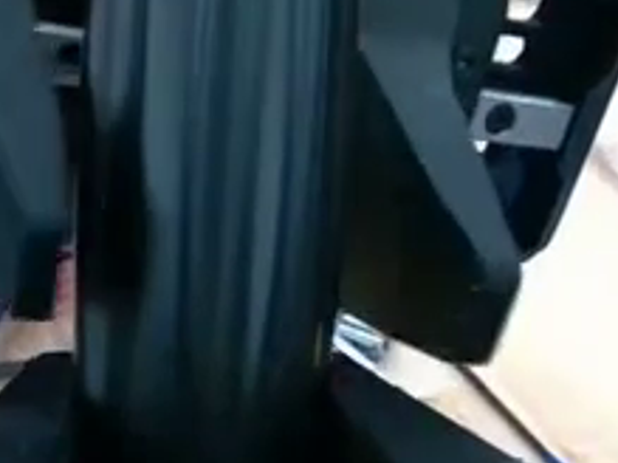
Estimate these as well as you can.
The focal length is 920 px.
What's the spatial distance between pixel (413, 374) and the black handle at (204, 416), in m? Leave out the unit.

0.336

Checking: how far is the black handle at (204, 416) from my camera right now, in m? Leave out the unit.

0.086

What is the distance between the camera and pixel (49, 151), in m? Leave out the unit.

0.080

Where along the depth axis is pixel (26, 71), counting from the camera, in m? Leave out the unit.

0.088

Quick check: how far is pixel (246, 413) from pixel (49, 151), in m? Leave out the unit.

0.031

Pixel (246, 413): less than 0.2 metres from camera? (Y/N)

Y

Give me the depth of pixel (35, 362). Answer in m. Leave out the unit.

0.096

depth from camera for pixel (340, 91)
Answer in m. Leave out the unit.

0.089

